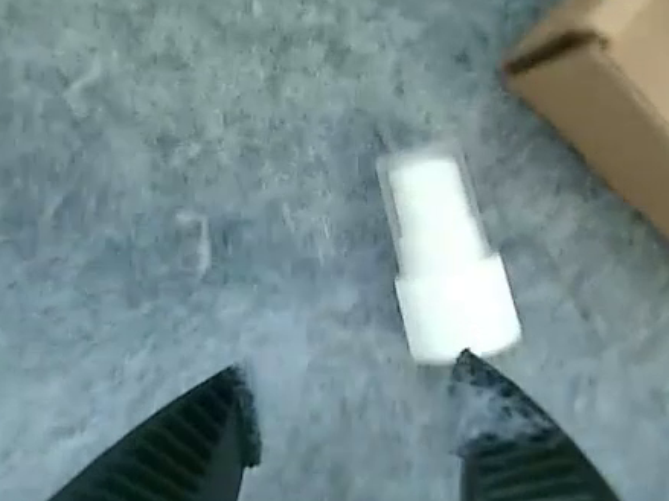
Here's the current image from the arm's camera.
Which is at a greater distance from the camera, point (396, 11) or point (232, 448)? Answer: point (396, 11)
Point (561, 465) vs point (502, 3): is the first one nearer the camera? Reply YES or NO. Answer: YES
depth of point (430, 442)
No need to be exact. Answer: 162 millimetres
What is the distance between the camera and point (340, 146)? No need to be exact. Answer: 155 millimetres
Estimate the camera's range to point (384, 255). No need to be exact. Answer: 158 millimetres
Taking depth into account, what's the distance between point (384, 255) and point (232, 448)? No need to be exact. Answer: 60 millimetres
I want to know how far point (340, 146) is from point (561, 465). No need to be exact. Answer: 81 millimetres
